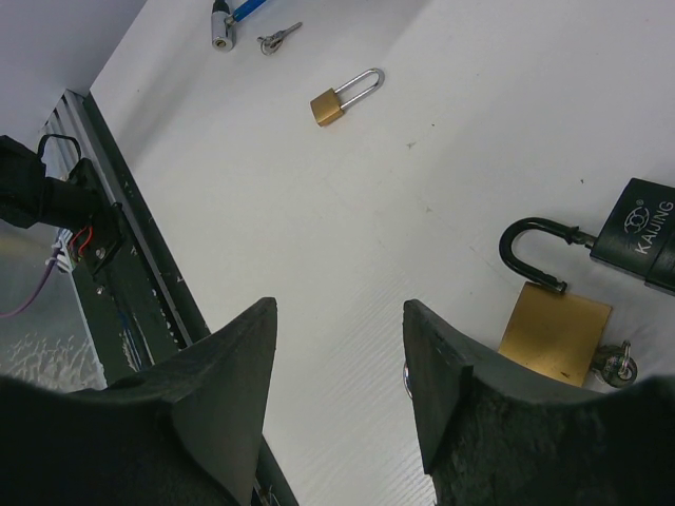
| TCP approach offset of the small brass padlock | 277 mm |
| TCP approach offset of the thin metal key at (270,42) | 396 mm |
| the small brass padlock lateral side relative to the gripper | Left |
| the thin metal key at (270,42) L/R of the gripper | Left |
